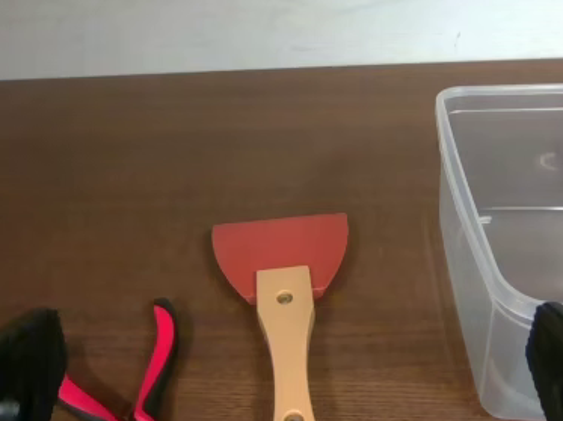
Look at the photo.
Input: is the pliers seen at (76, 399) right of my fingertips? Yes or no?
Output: No.
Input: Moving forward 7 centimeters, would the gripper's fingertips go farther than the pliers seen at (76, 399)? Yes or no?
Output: No.
